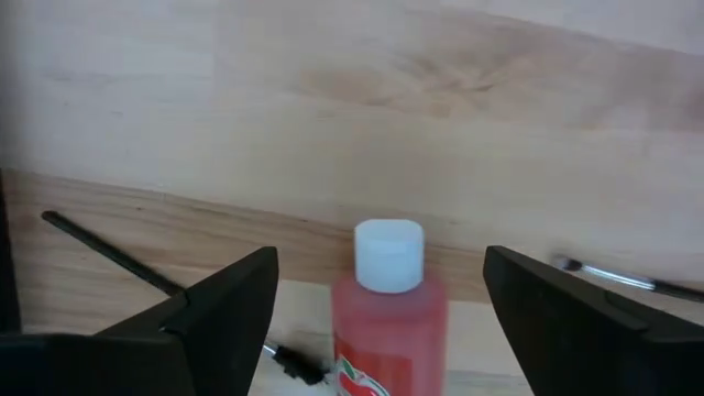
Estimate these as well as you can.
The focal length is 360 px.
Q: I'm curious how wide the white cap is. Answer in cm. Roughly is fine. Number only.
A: 3
